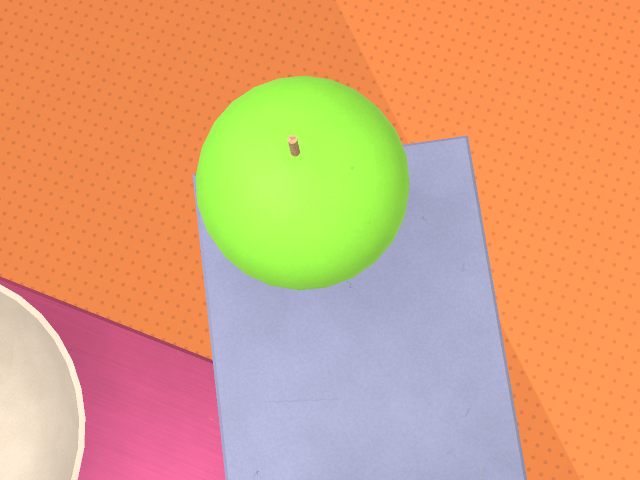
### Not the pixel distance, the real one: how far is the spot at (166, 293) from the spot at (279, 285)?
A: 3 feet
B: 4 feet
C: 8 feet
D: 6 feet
B

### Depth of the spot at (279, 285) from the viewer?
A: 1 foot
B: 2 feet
A

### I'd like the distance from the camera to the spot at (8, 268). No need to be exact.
5 feet.

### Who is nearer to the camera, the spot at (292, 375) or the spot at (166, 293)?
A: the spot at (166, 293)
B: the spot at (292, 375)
B

